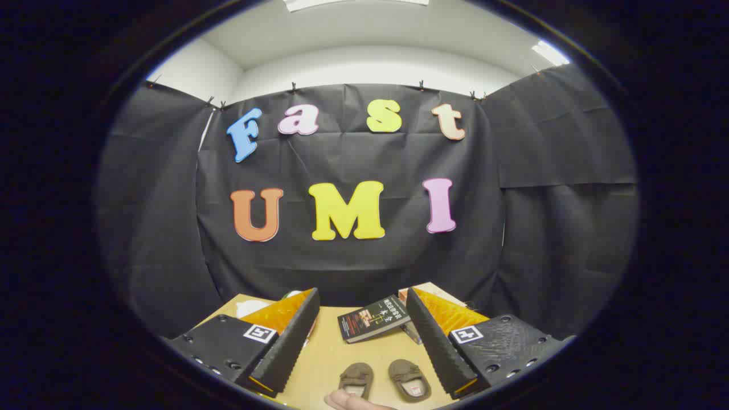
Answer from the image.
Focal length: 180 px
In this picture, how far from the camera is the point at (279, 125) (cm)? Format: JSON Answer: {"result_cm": 86}
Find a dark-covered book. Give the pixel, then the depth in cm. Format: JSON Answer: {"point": [373, 319], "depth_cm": 53}
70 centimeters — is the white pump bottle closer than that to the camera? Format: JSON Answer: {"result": null}
